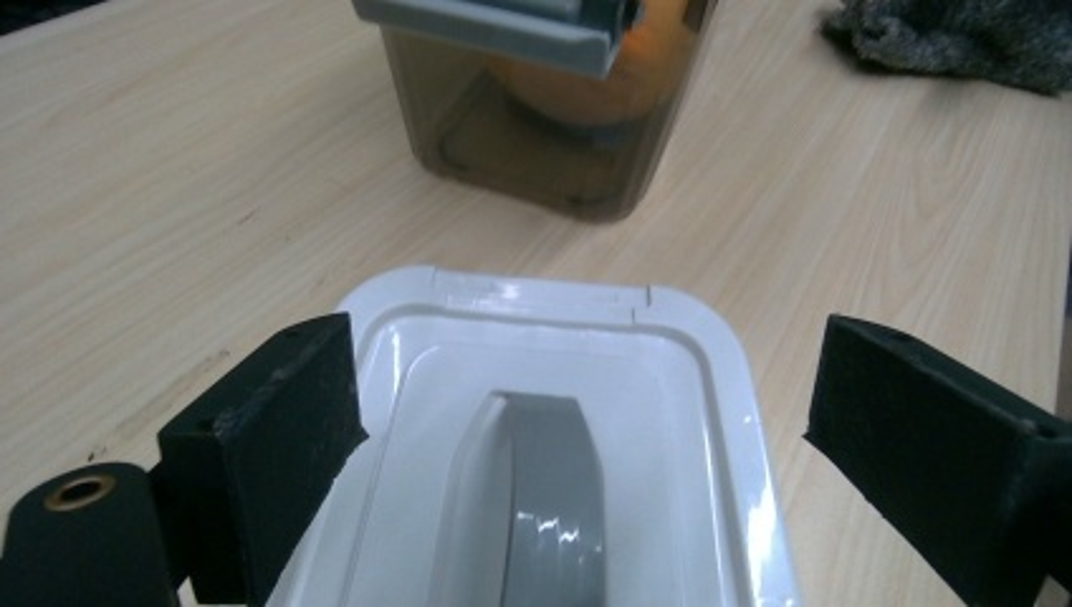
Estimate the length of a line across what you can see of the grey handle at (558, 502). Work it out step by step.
Physical size ≈ 2.5 cm
Opposite edges: (510, 500), (601, 504)
Size in pixels = sqrt((601 - 510)^2 + (504 - 500)^2) = 91 px
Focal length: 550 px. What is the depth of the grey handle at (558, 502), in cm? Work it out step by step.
Distance from the camera = focal length * physical size / size in pixels = 550 * 2.5 / 91 = 15.1 cm
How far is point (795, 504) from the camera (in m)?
0.196
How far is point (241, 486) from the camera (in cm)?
6.2
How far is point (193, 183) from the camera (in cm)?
27.9
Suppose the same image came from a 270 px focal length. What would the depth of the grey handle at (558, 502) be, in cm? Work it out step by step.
Distance from the camera = focal length * physical size / size in pixels = 270 * 2.5 / 91 = 7.4 cm
